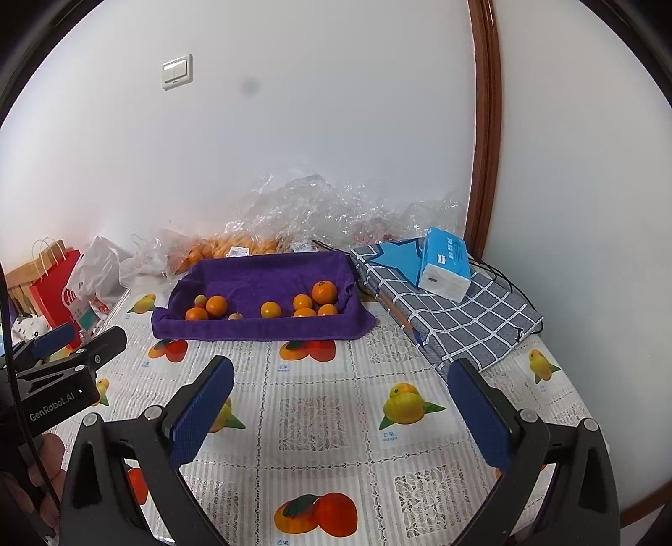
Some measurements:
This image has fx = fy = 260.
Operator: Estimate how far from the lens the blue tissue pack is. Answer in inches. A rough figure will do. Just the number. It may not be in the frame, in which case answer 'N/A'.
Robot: 17
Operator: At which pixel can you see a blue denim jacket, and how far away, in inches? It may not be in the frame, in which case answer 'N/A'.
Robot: N/A
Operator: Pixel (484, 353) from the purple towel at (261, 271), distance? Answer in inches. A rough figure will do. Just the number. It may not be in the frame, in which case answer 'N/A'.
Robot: 18
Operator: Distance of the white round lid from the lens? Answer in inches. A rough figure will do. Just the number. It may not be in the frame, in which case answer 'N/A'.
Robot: N/A
